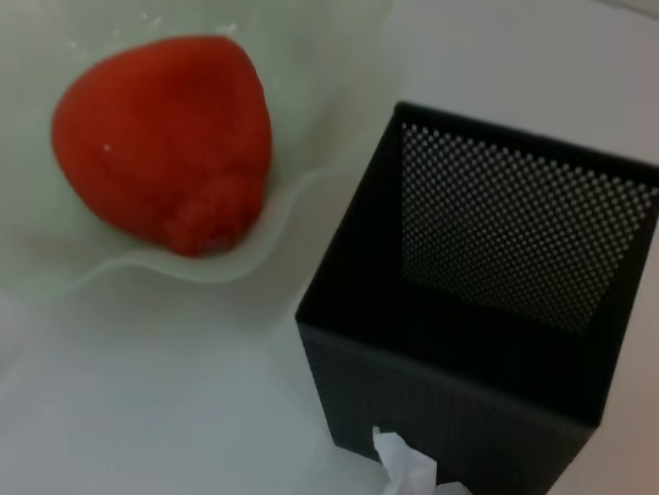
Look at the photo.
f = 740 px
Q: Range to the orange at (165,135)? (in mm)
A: 275 mm
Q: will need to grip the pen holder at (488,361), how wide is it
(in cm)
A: 7.0 cm
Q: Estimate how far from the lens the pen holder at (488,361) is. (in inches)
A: 10.7 in
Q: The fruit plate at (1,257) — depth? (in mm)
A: 281 mm
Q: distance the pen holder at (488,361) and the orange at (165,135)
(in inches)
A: 5.7 in
